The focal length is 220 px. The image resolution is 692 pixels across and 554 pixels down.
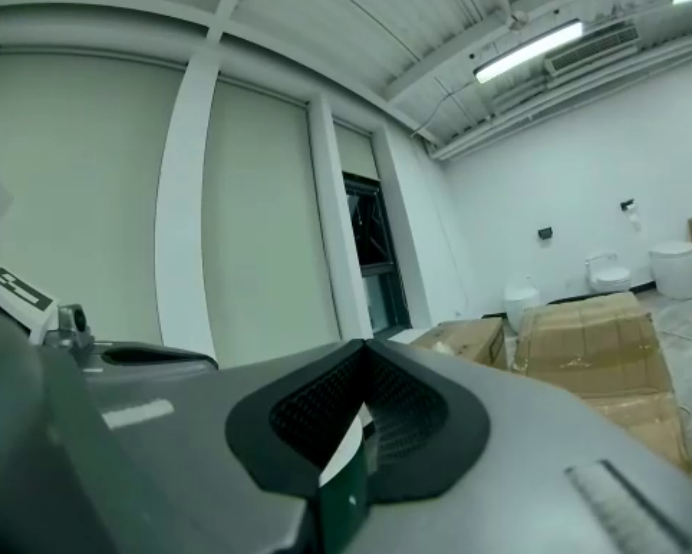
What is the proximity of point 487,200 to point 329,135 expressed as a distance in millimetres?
2177

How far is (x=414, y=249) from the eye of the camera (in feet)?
5.944

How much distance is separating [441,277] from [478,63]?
219.0cm

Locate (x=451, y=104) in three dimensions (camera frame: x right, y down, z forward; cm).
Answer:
(119.3, -194.9, 179.1)

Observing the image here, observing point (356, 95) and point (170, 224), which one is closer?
point (170, 224)

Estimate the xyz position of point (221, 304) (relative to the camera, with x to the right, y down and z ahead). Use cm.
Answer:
(-61.9, 15.5, 103.8)

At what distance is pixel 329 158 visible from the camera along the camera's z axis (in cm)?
134.1

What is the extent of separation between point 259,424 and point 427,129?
293.8 centimetres

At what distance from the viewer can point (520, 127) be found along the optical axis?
67.75 inches

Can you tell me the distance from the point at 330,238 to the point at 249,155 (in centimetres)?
74.7

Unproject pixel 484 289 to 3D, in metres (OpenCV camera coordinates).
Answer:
(1.786, 0.217, 2.513)

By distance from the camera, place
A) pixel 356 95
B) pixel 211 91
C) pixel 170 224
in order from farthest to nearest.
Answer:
pixel 356 95
pixel 211 91
pixel 170 224

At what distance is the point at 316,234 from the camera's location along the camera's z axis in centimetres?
142.4

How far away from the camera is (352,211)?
6.499 feet

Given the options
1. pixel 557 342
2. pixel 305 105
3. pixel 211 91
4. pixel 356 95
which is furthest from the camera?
pixel 356 95

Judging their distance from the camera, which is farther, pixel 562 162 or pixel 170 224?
pixel 562 162

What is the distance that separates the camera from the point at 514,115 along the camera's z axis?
1.531 meters

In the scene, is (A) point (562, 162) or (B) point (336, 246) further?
(A) point (562, 162)

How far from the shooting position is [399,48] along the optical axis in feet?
3.769

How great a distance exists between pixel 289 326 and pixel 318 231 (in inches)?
24.73

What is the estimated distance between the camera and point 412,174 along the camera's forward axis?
2001 mm

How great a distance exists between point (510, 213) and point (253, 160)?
2777 mm

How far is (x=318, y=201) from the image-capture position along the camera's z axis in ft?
4.770
